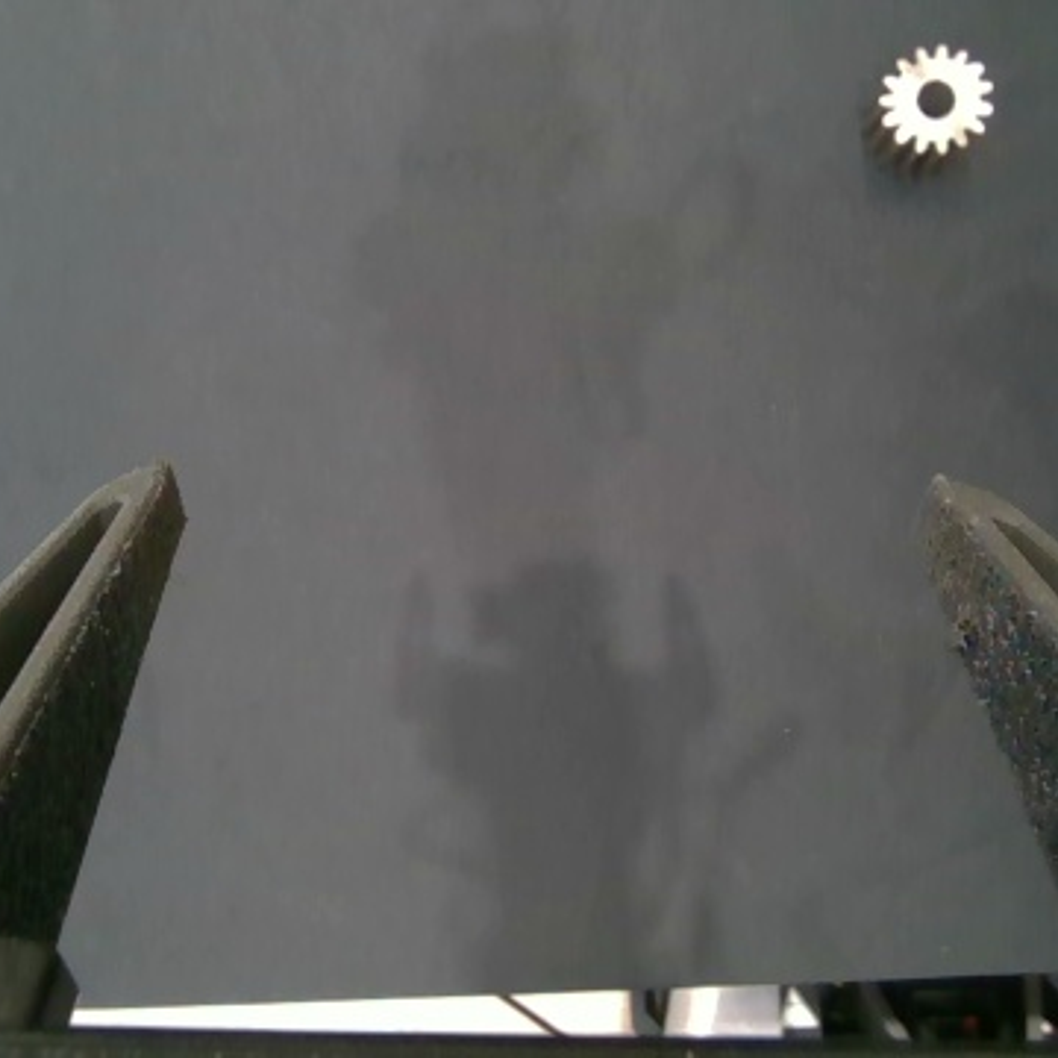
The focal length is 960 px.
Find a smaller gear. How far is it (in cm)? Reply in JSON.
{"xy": [930, 107], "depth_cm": 37.8}
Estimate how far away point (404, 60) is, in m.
0.415
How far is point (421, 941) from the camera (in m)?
0.415
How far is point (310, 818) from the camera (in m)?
0.420
